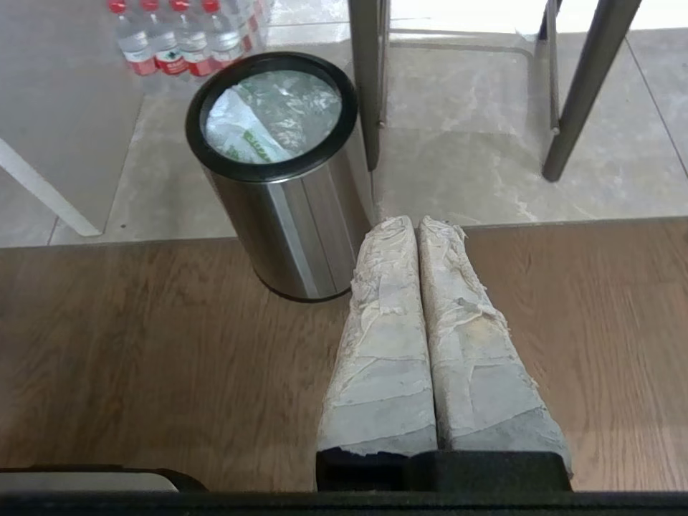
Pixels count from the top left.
(1) Not the pixel distance, the real one: how far is the spot at pixel (525, 292) from the spot at pixel (428, 45)?
A) 0.650 metres
B) 1.014 metres
Solution: A)
(2) Not the pixel distance, the real one: how far is the spot at pixel (464, 210) from the spot at pixel (522, 228)?
A) 0.078 metres
B) 0.111 metres
Solution: B)
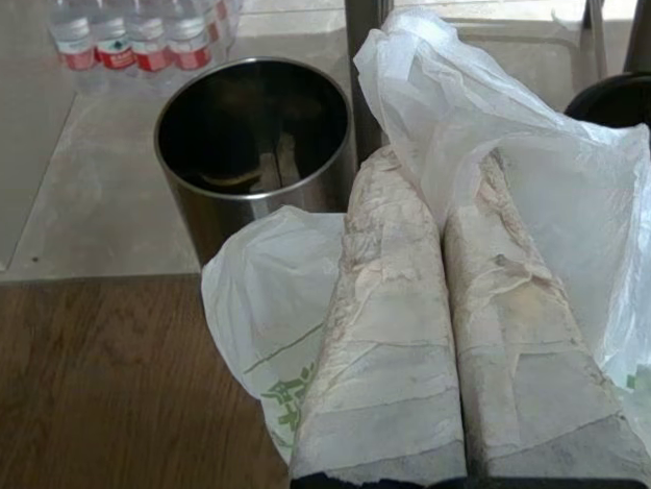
(3) Not the pixel distance, the real one: how far is the spot at pixel (153, 353) from the spot at pixel (7, 301)?
A) 0.399 metres
B) 0.229 metres
Solution: B)
(4) Not the pixel distance, the real one: how far is the spot at pixel (26, 244) from the spot at pixel (242, 157)?
A) 0.393 metres
B) 0.762 metres
C) 0.203 metres
Solution: A)
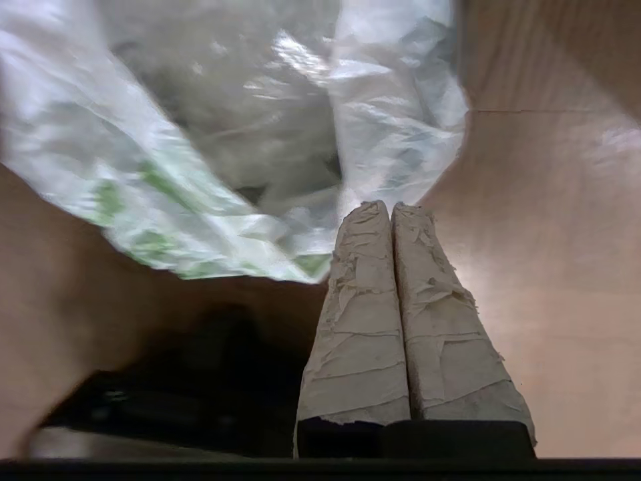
(5) Not the pixel distance, the real one: how far is the spot at pixel (447, 196) from the spot at pixel (131, 349)?
A) 0.919 metres
B) 0.614 metres
C) 1.376 metres
D) 0.410 metres
Solution: B)
(6) Not the pixel distance, the real one: how far is the spot at pixel (11, 392) from the spot at pixel (591, 124)?
A) 0.248 metres
B) 1.142 metres
C) 0.533 metres
Solution: B)
